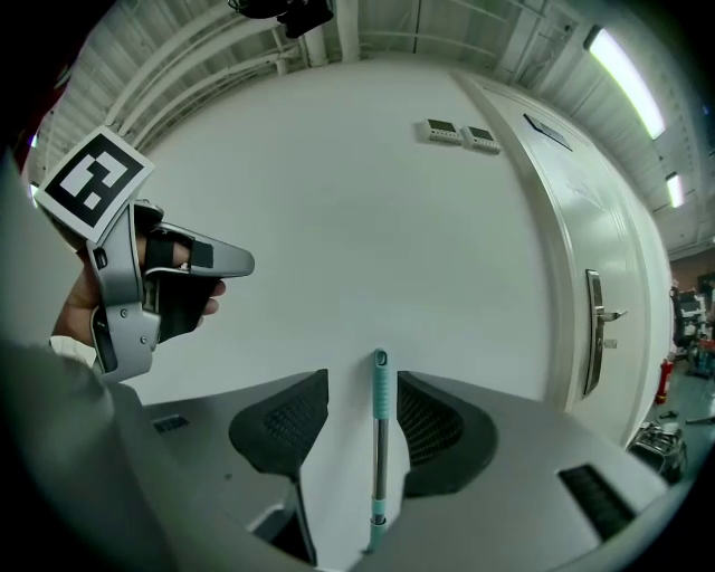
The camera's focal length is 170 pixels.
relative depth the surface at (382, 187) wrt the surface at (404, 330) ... 1.7 in
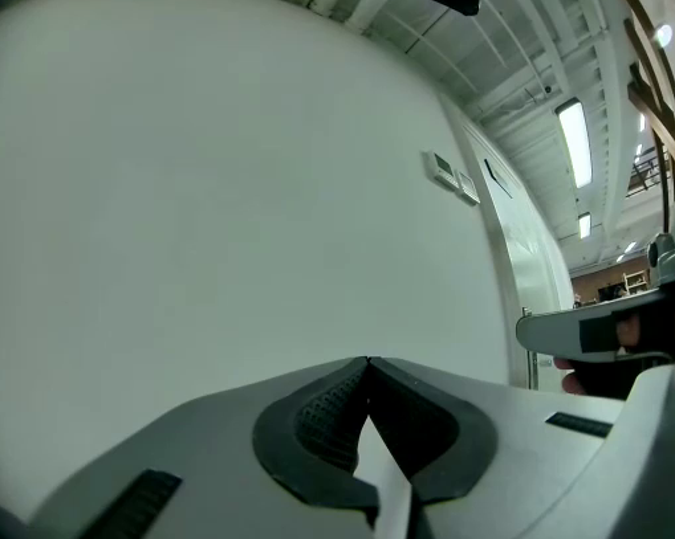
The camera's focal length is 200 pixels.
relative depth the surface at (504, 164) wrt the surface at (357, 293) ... 29.9 in
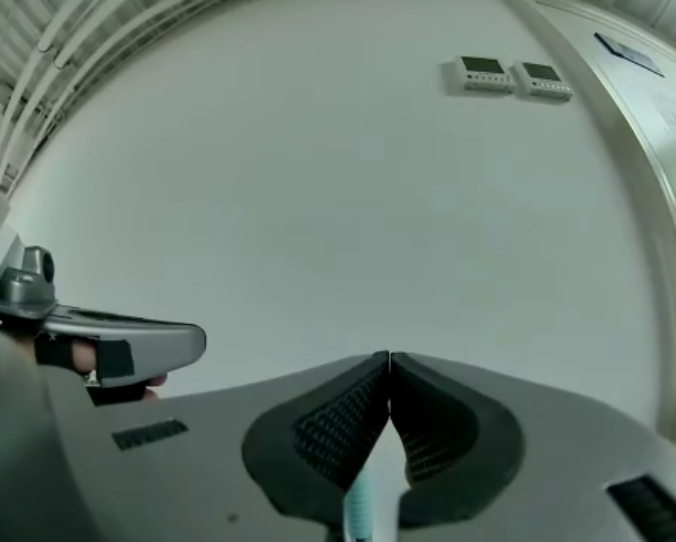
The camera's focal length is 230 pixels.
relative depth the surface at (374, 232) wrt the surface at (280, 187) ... -1.7 in
